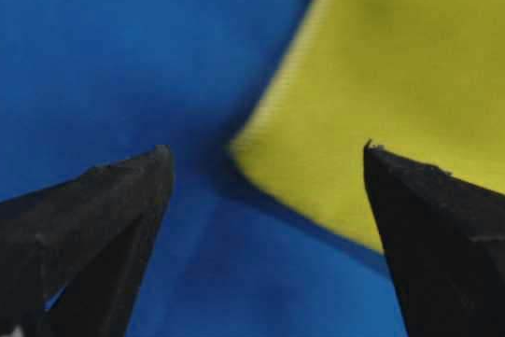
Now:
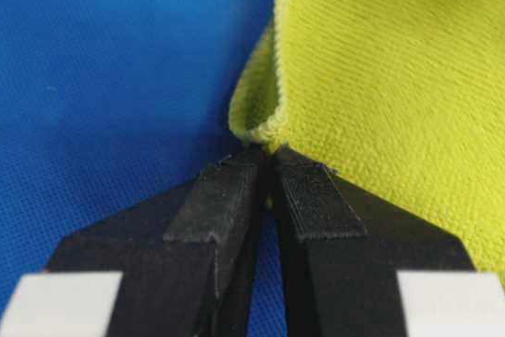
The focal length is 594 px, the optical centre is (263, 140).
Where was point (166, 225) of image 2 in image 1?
on the gripper
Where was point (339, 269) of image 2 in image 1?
on the gripper
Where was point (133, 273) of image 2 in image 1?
on the gripper
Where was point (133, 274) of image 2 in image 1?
on the gripper
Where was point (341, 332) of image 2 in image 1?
on the gripper
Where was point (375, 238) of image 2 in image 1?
on the gripper
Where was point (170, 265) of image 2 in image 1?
on the gripper
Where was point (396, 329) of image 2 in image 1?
on the gripper
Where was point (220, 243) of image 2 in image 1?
on the gripper
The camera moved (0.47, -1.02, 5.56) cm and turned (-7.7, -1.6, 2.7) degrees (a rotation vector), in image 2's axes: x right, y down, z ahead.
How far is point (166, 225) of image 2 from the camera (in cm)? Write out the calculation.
In image 1: it moves with the camera, so can't triangulate
Estimated depth: about 9.3 cm
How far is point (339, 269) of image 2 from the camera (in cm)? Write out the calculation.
In image 1: it moves with the camera, so can't triangulate
Estimated depth: about 8.1 cm
